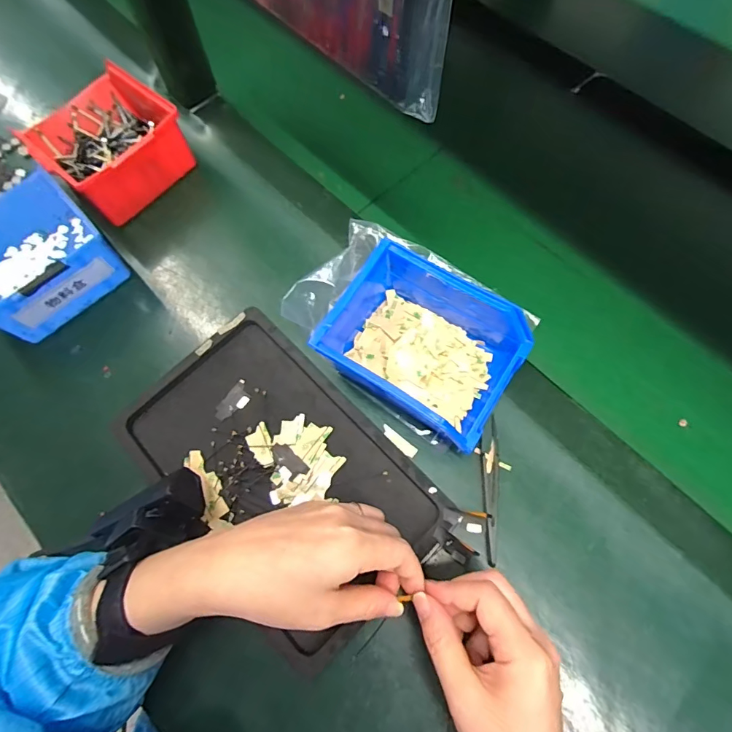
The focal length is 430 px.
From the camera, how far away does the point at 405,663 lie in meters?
0.31

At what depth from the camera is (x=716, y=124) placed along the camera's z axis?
59.5 centimetres

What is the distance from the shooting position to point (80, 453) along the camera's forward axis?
39.9 cm

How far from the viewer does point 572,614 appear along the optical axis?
31.2cm

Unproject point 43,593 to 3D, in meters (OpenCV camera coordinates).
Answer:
(-0.197, 0.139, 0.263)

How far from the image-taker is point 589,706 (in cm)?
29.1

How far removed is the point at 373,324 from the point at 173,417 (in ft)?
0.63

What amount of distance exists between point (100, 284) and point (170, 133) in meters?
0.17

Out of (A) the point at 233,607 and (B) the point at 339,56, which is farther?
(B) the point at 339,56

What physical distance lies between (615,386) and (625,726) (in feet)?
0.80

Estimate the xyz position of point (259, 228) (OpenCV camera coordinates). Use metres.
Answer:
(-0.109, -0.142, 0.445)

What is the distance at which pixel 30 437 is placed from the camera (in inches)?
15.07

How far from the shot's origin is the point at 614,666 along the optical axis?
302 millimetres

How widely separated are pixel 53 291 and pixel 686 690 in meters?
0.59

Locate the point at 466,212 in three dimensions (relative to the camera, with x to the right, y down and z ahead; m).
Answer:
(0.107, -0.163, 0.459)

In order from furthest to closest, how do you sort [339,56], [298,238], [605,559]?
[298,238] → [605,559] → [339,56]

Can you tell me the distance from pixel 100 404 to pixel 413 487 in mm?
300

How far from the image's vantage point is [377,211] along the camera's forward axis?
45.4 centimetres

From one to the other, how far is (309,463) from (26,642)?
0.19m

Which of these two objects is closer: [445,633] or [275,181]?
[445,633]

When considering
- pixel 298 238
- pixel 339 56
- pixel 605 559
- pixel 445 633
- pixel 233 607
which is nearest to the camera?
pixel 233 607

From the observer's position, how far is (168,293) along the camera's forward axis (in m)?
0.43

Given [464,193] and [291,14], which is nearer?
[291,14]
